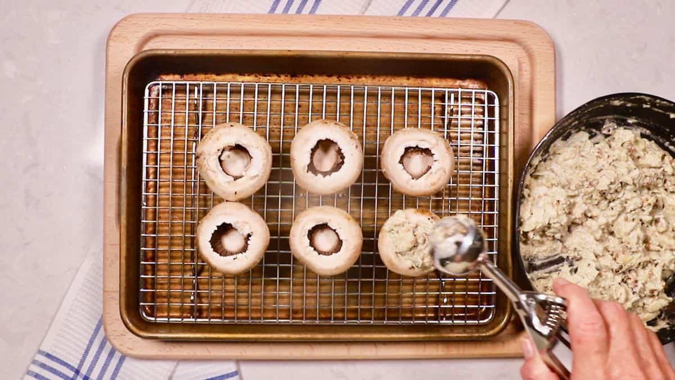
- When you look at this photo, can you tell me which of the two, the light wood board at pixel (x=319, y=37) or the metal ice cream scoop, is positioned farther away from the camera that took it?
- the light wood board
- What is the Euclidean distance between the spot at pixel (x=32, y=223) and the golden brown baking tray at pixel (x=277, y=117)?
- 24.2 centimetres
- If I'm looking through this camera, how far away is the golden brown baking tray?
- 76.7 centimetres
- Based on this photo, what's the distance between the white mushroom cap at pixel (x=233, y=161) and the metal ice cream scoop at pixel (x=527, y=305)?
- 26.7 centimetres
